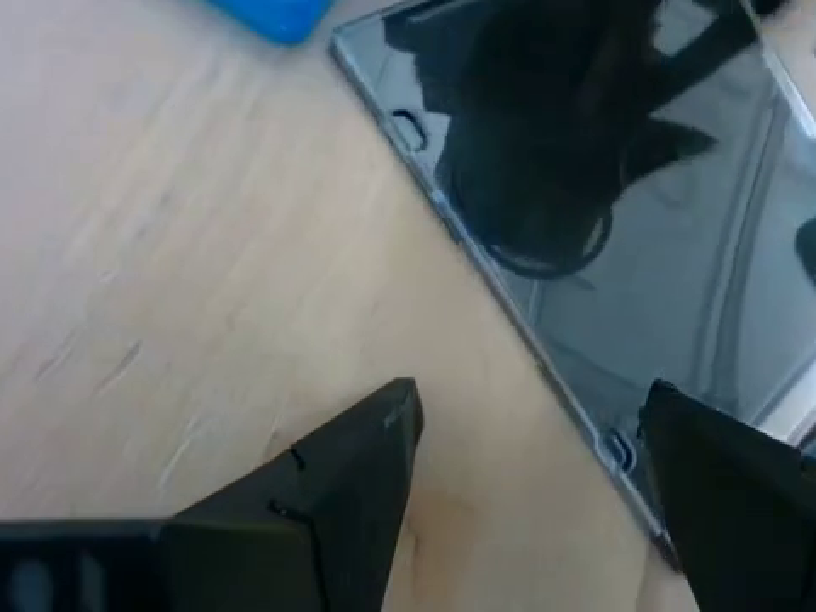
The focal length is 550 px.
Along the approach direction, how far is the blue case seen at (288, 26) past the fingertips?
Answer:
1.4 cm
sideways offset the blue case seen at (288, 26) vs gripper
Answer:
Left 4.5 cm
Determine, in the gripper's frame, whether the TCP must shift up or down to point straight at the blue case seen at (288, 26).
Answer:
Up
